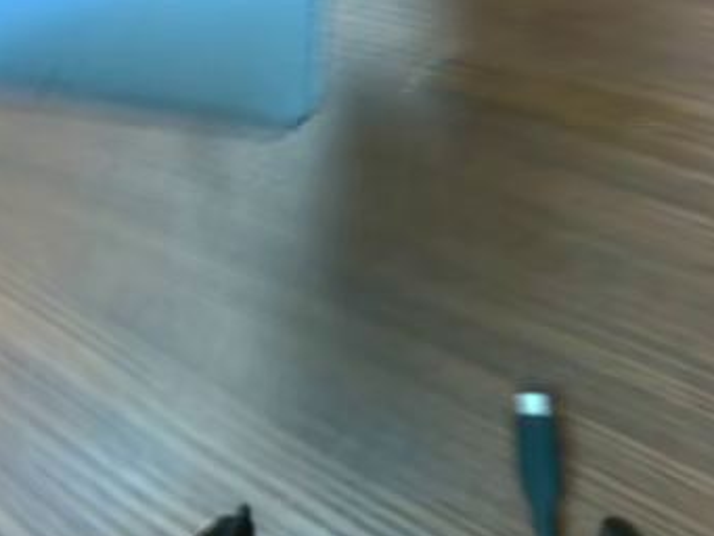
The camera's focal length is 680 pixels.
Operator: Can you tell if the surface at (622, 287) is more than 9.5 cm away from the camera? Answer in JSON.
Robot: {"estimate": true}
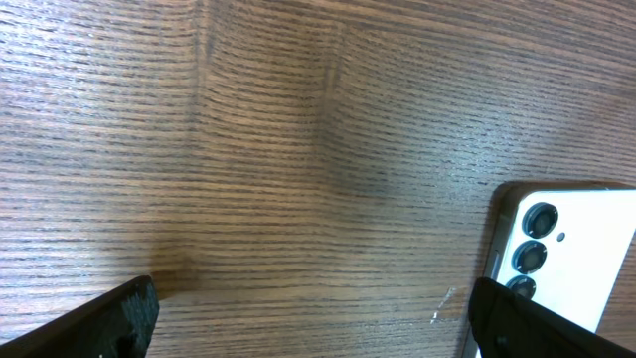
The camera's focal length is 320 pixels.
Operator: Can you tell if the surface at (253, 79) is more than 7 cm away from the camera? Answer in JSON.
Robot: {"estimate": true}
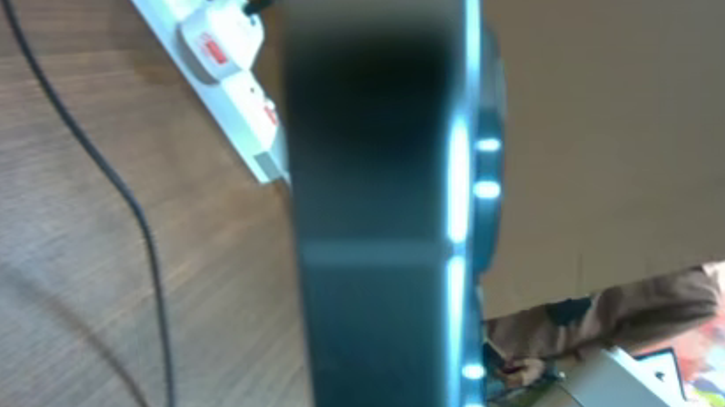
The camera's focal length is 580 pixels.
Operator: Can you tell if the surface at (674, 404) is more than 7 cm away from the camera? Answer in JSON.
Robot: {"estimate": true}
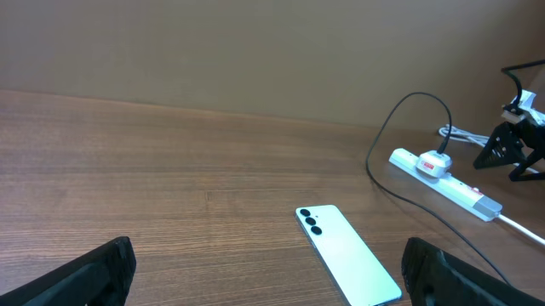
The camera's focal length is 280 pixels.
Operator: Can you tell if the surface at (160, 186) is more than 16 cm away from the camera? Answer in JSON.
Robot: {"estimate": true}
